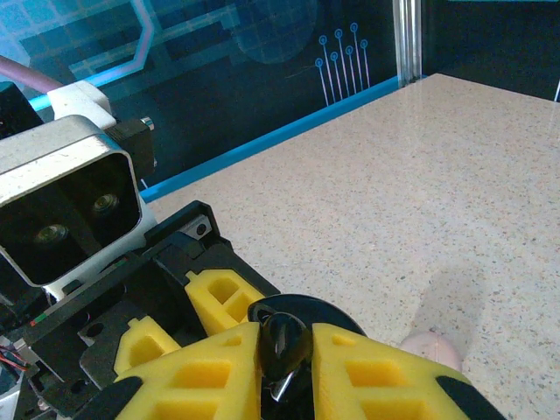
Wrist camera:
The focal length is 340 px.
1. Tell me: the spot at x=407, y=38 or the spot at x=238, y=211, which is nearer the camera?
the spot at x=238, y=211
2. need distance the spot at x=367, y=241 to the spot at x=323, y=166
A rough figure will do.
I'd say 194 millimeters.
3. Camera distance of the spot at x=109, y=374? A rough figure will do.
Around 109 millimeters.
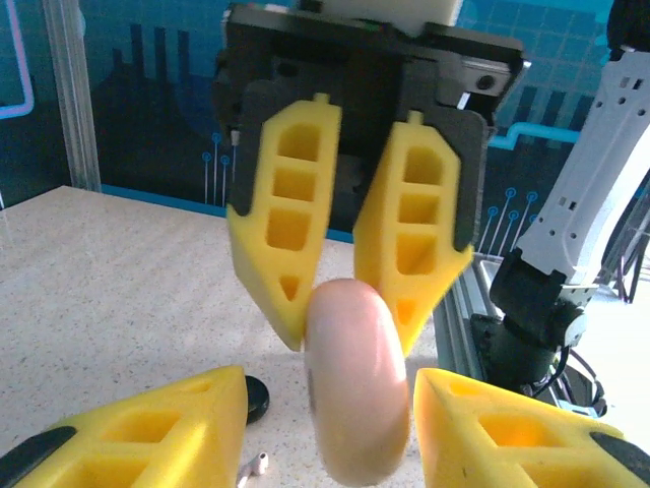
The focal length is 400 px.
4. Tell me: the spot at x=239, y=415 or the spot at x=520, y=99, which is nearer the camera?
the spot at x=239, y=415
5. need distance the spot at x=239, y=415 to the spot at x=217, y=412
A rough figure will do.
I'd say 16 millimeters.
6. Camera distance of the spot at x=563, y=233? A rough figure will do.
Around 359 millimeters.
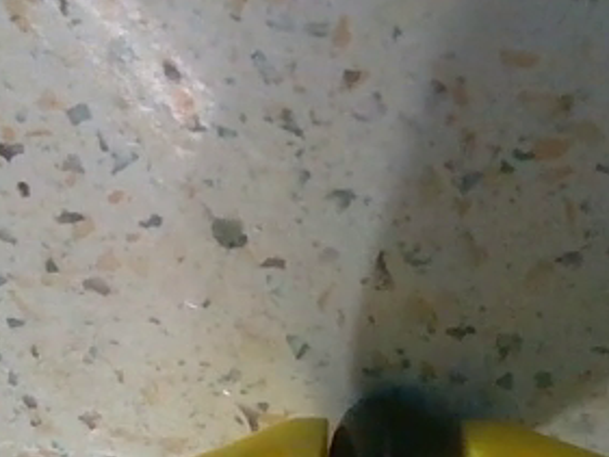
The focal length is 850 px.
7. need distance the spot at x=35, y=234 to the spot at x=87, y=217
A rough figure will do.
I'd say 6 millimeters.
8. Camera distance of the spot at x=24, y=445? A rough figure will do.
Around 106 millimeters.
